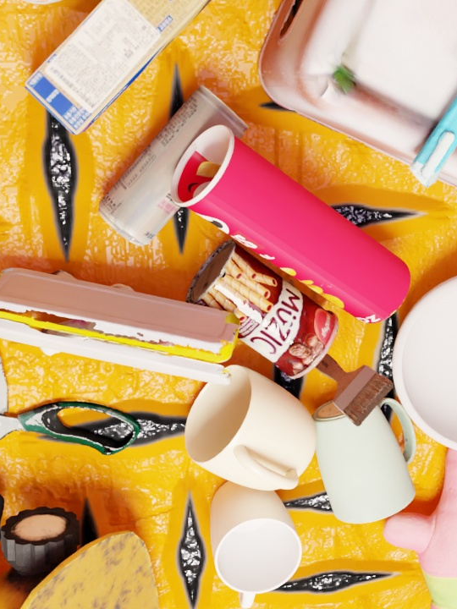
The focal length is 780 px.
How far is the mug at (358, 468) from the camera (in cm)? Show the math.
Edge pixels: (385, 398), (385, 518)
Real size parallel to the image plane ≈ 11.7 cm
Size in pixels = 518 - 398 = 120 px
Distance from the camera = focal length · real size / size in pixels = 780 · 11.7 / 120 = 76.0 cm
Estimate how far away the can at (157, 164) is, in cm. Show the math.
Edge pixels: (224, 102), (114, 230)
Real size parallel to the image plane ≈ 14.0 cm
Size in pixels = √((224 - 114)² + (230 - 102)²) = 169 px
Distance from the camera = focal length · real size / size in pixels = 780 · 14.0 / 169 = 64.6 cm
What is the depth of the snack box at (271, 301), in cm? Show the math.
Edge pixels: (201, 266), (325, 356)
Real size parallel to the image plane ≈ 13.6 cm
Size in pixels = √((325 - 201)² + (356 - 266)²) = 153 px
Distance from the camera = focal length · real size / size in pixels = 780 · 13.6 / 153 = 69.3 cm
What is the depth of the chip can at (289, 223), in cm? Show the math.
Edge pixels: (183, 152), (405, 297)
Real size parallel to the image plane ≈ 22.1 cm
Size in pixels = √((405 - 183)² + (297 - 152)²) = 265 px
Distance from the camera = focal length · real size / size in pixels = 780 · 22.1 / 265 = 65.0 cm
